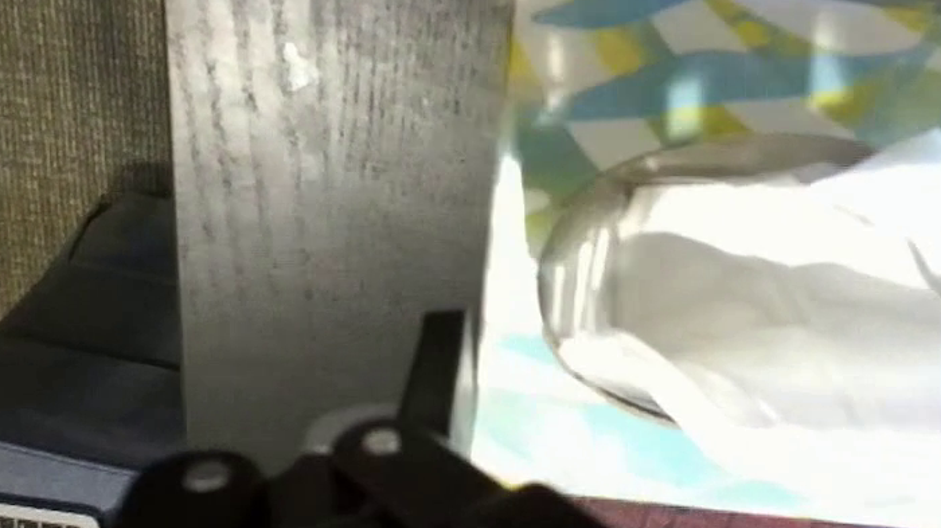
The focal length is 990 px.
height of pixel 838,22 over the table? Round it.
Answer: 13 centimetres
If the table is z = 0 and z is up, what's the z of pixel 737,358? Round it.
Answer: 15 centimetres
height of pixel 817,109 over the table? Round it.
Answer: 13 centimetres
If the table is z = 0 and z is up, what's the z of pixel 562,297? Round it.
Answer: 14 centimetres
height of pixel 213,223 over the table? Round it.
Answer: 0 centimetres
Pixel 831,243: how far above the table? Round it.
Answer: 14 centimetres
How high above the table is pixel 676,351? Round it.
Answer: 15 centimetres
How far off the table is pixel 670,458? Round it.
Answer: 14 centimetres
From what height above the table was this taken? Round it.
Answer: 30 centimetres
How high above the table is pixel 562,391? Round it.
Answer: 13 centimetres
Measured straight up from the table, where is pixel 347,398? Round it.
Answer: 0 centimetres
